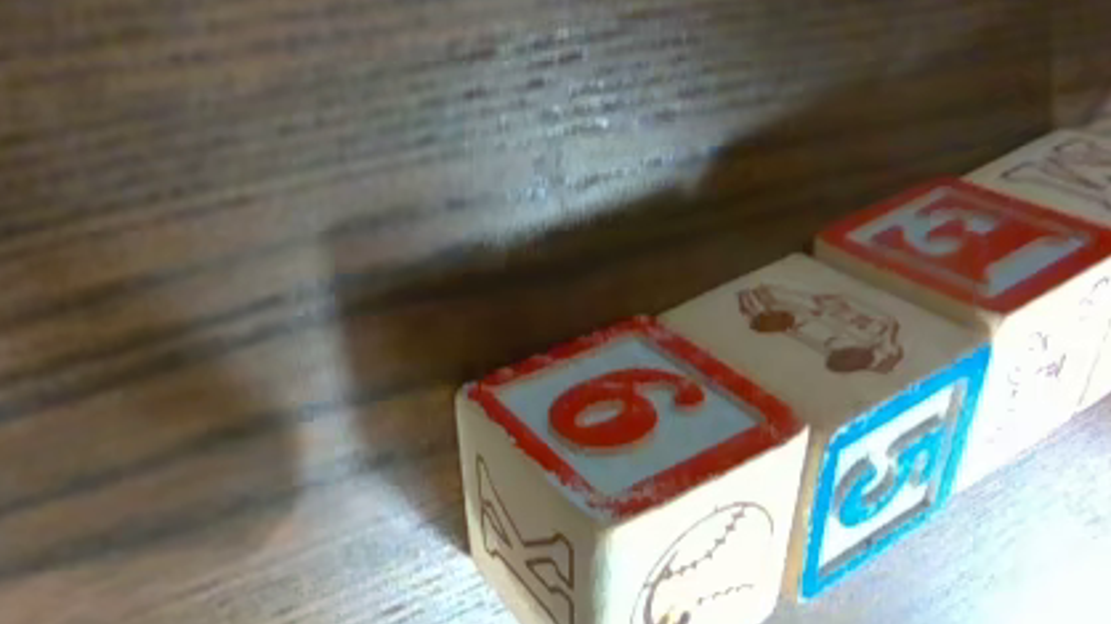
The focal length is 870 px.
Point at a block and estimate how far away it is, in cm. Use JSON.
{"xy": [631, 447], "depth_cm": 9.3}
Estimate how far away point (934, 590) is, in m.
0.22
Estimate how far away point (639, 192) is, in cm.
10.6
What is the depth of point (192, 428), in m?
0.09
